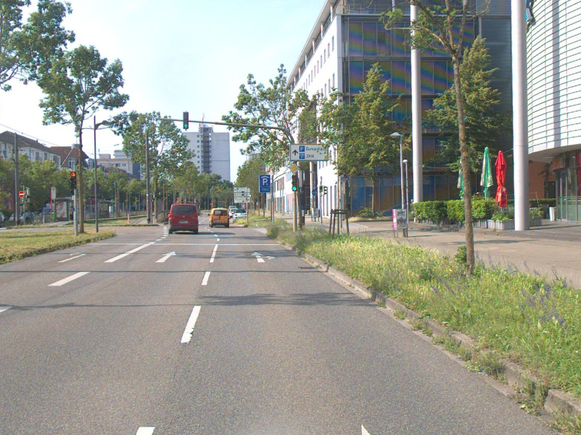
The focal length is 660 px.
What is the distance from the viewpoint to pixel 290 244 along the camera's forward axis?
90.4 ft

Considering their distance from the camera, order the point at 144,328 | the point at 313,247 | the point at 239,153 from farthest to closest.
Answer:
the point at 239,153 → the point at 313,247 → the point at 144,328

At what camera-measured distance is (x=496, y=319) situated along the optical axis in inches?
299

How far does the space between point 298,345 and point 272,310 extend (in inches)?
109

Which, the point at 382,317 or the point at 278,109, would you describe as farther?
the point at 278,109

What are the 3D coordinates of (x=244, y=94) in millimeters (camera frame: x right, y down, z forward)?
(-2549, -6519, 36771)

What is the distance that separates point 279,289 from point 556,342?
7.73 m

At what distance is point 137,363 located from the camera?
22.0 ft

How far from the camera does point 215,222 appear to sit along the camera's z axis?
59545mm

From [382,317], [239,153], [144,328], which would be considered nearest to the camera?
[144,328]

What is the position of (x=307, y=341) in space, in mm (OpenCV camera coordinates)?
(204, 1412, 7929)

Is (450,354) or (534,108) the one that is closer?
(450,354)

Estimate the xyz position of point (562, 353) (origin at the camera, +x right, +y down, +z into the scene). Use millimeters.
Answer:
(2282, 1091, 5570)

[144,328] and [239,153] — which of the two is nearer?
[144,328]

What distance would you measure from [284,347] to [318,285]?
21.1 feet

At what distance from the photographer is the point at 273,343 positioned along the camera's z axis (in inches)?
305

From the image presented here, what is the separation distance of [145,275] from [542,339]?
37.0ft

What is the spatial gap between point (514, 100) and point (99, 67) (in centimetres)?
2209

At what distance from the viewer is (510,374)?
5871 mm

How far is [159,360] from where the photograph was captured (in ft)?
22.4

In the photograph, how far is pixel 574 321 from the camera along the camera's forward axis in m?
6.37

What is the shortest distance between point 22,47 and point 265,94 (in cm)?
1662

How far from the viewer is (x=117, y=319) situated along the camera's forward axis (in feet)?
31.4
